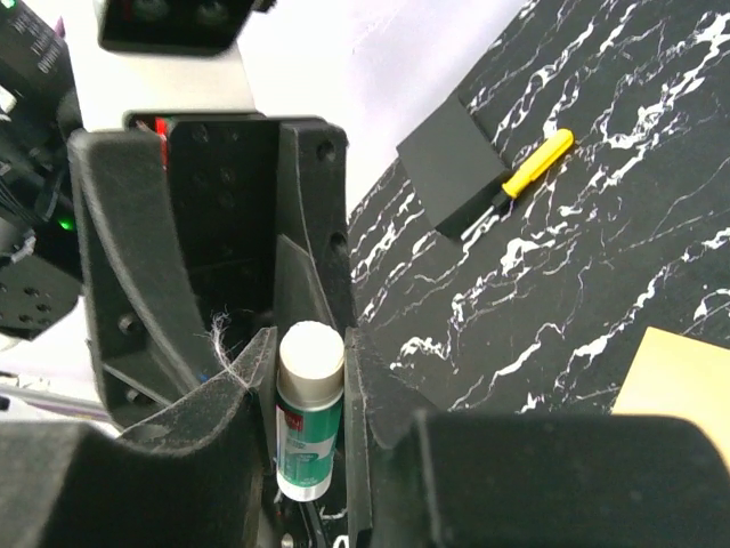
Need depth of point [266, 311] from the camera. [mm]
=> 192
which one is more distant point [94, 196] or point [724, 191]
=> point [724, 191]
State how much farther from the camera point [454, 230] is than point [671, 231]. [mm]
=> 146
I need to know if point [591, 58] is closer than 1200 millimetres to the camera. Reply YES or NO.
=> YES
